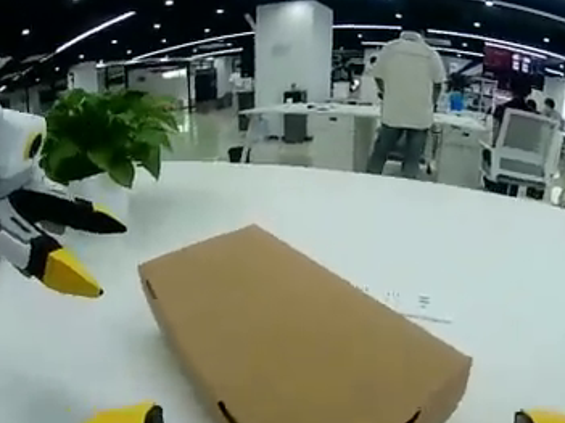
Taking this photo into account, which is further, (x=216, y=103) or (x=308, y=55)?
(x=216, y=103)

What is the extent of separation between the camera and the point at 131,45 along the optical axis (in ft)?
19.873

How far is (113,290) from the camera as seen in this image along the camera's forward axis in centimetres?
46.8

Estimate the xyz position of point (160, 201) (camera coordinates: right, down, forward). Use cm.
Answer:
(-31.6, -3.2, 83.7)

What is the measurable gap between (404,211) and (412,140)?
2066 mm

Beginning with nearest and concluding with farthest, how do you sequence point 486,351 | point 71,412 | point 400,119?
point 71,412 → point 486,351 → point 400,119

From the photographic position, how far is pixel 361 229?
0.626 metres

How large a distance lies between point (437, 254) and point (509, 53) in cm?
309.1

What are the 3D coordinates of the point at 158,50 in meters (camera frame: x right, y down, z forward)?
(-2.668, -3.435, 6.251)

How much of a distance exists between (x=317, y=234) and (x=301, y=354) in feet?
1.323

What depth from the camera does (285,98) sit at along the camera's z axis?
538.6cm

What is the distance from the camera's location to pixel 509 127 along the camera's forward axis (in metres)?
1.982

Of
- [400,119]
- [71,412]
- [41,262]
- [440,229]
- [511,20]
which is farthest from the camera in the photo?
[511,20]

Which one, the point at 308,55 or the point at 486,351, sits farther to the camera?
the point at 308,55

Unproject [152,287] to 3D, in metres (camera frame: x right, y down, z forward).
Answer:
(-0.126, 0.068, 0.302)

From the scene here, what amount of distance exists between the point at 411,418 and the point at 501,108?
99.85 inches

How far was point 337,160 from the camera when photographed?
3211 mm

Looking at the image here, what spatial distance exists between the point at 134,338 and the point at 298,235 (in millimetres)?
339

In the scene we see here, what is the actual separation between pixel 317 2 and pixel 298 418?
20.305 ft

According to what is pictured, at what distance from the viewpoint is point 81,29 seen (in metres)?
4.506

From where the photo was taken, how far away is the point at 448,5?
4.521 m

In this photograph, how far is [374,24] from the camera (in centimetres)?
569.6
